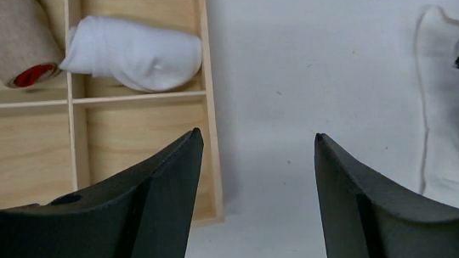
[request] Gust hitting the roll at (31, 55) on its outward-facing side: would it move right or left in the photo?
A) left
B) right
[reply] B) right
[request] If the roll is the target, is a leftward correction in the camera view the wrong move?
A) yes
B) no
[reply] B) no
